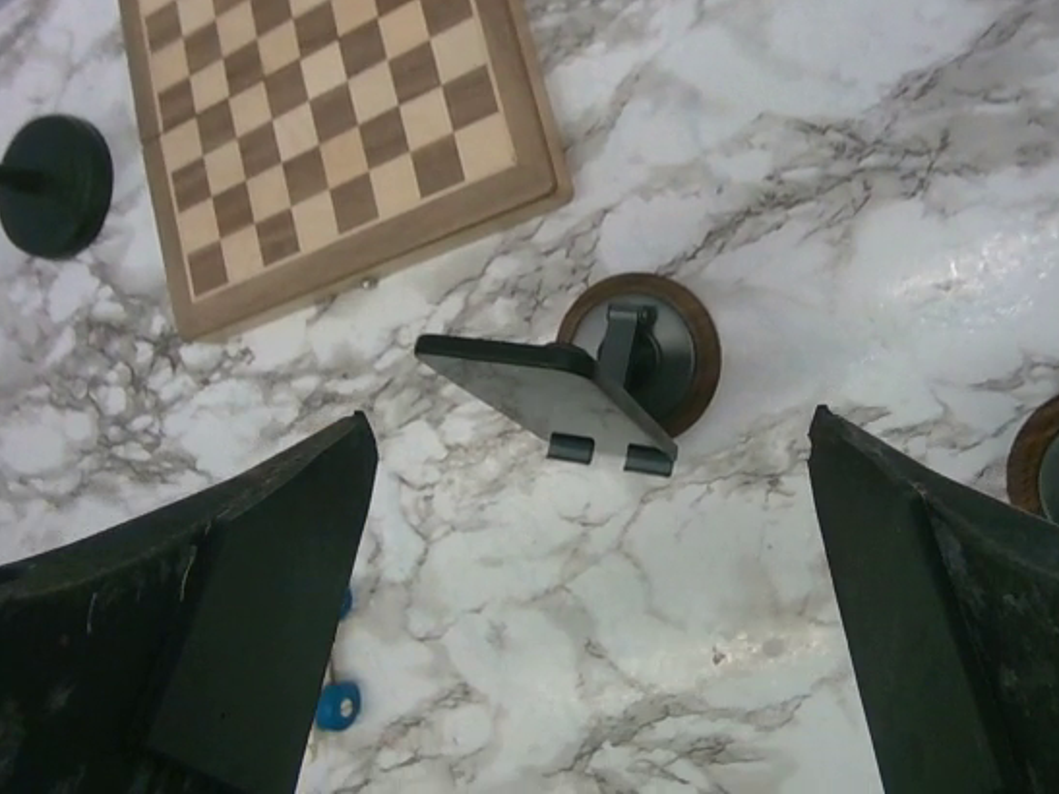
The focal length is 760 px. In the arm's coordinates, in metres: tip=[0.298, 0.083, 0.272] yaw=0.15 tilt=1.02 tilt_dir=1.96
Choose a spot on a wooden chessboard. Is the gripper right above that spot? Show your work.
Wooden chessboard: at (341, 105)
Where the gripper would land: (790, 417)
Offset right in the image ~ -0.259 m
Offset up in the image ~ 0.191 m
Image right, in the arm's axes = (cos(yaw), sin(yaw)) = (cos(0.15), sin(0.15)) = (0.989, 0.149)
Image up, in the arm's axes = (-sin(yaw), cos(yaw)) = (-0.149, 0.989)
Move = offset right * image right + offset up * image up = -0.259 * (0.989, 0.149) + 0.191 * (-0.149, 0.989) = (-0.285, 0.150) m
New position = tip + move = (0.298, 0.083) + (-0.285, 0.150) = (0.013, 0.233) m
Distance to move = sqrt((-0.285)**2 + 0.150**2) = 0.322 m
Lined up (within 0.02 m)? 0.322 >= 0.02, so no
